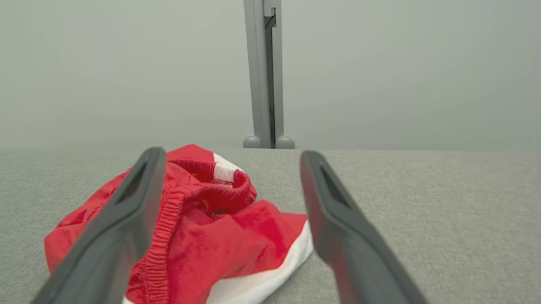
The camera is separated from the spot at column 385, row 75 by 637 millimetres.
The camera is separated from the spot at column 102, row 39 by 661 millimetres.
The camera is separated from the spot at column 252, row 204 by 267 millimetres.
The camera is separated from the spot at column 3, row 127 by 792 millimetres.
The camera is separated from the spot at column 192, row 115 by 721 millimetres.
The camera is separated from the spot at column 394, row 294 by 67 millimetres.
